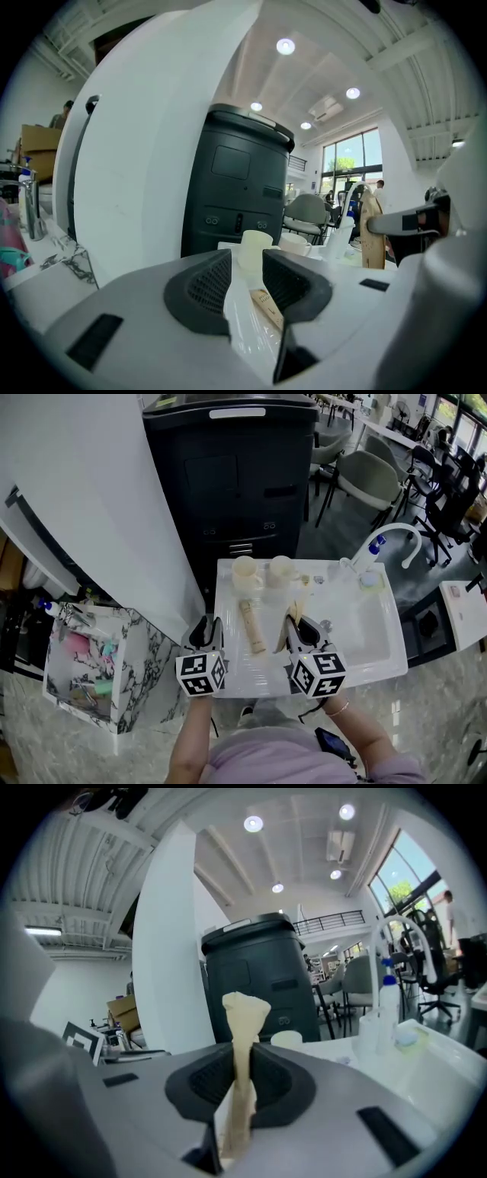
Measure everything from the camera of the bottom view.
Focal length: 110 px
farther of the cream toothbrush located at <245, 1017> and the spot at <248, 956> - The spot at <248, 956>.
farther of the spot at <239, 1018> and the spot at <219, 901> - The spot at <219, 901>.
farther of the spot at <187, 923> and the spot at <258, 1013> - The spot at <187, 923>.
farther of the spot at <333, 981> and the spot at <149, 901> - The spot at <333, 981>.
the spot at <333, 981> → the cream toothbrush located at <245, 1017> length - 118.1 cm.
